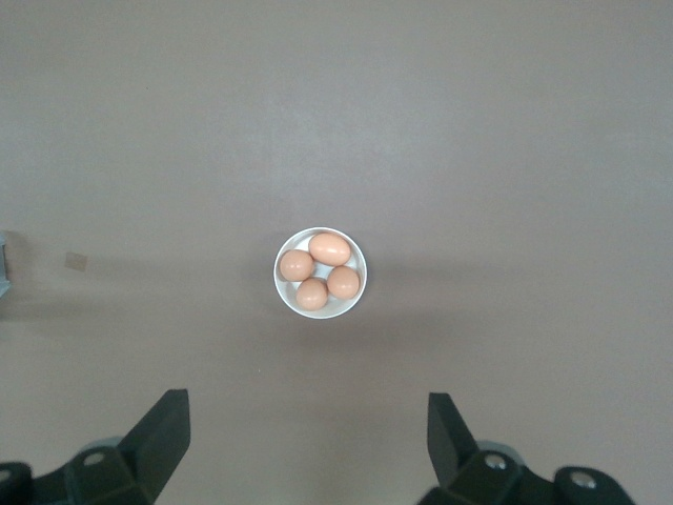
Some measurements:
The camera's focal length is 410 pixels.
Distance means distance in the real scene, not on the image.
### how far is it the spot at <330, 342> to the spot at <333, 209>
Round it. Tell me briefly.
Somewhere around 0.19 meters.

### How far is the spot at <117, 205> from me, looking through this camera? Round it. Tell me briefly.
About 0.56 meters.

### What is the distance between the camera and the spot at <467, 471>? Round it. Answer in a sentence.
The depth is 0.10 meters.

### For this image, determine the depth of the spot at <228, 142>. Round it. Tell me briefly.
0.55 meters, roughly.

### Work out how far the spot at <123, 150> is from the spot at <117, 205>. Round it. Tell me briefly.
0.08 meters

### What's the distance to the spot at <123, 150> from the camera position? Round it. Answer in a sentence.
Its depth is about 0.55 meters.

